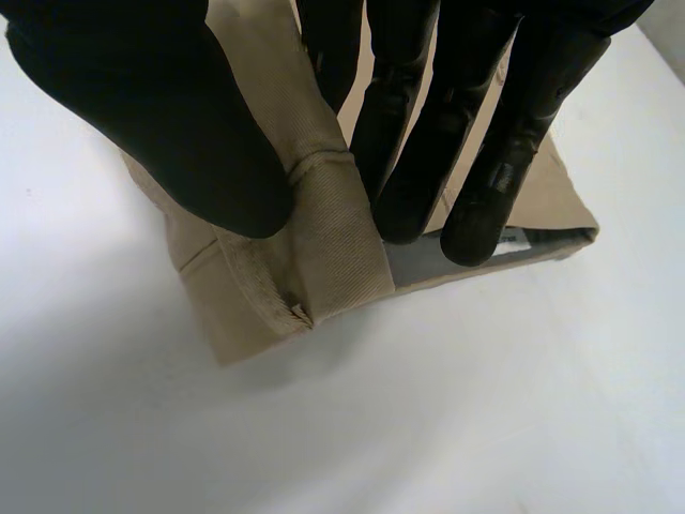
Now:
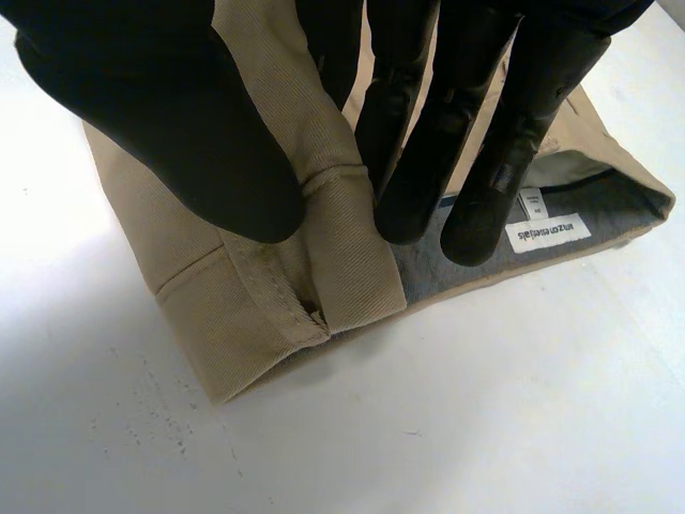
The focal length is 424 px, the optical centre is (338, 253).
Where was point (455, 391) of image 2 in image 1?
[391, 378]
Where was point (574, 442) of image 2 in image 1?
[493, 426]
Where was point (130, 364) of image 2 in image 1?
[117, 343]
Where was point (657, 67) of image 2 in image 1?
[625, 89]
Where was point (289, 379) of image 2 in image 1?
[248, 361]
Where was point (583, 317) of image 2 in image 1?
[517, 320]
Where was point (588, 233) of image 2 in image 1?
[528, 246]
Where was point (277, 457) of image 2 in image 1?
[234, 423]
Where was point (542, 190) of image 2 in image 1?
hidden
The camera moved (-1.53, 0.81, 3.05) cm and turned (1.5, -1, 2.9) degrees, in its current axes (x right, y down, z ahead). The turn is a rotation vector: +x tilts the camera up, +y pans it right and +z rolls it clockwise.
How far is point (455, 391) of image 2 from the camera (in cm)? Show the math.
In image 1: (391, 378)
Lens distortion: small
Corrected for the turn = (391, 378) rotated by (-1.5, 1, -2.9) degrees = (406, 387)
Shift in x = 406 - 455 = -49 px
Pixels from centre = 406 - 338 = 68 px
Depth = (focal length · move right - pixels from centre · move ahead) / shift = (424 · (-1.53) - 68 · 3.05) / (-49) = (-648.72 - 207.4) / (-49) = -856.12 / (-49) = 17.5 cm
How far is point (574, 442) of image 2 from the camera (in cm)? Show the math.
In image 1: (493, 426)
Lens distortion: small
Corrected for the turn = (493, 426) rotated by (-1.5, 1, -2.9) degrees = (512, 432)
Shift in x = 512 - 574 = -62 px
Pixels from centre = 512 - 338 = 174 px
Depth = (focal length · move right - pixels from centre · move ahead) / shift = (424 · (-1.53) - 174 · 3.05) / (-62) = (-648.72 - 530.7) / (-62) = -1179.42 / (-62) = 19.0 cm
